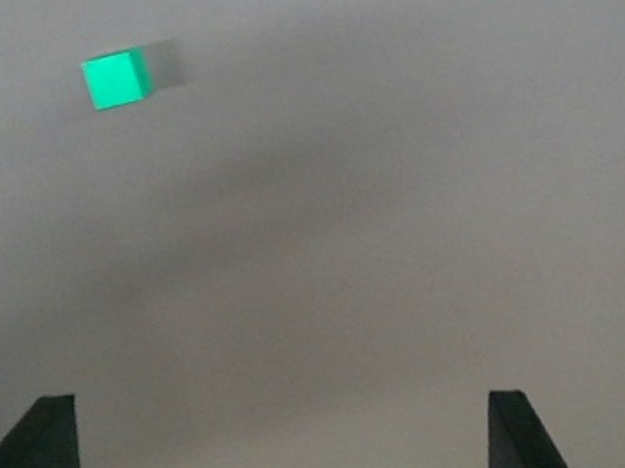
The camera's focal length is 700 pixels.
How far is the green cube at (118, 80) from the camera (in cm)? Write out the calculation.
Real size ≈ 3.7 cm
Endpoints: (112, 53), (124, 104)
Apparent size = √((124 - 112)² + (104 - 53)²) = 52 px
Depth = focal length × real size / apparent size = 700 × 3.7 / 52 = 49.8 cm
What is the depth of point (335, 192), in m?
0.56
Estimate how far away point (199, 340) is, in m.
0.59
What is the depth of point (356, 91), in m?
0.54
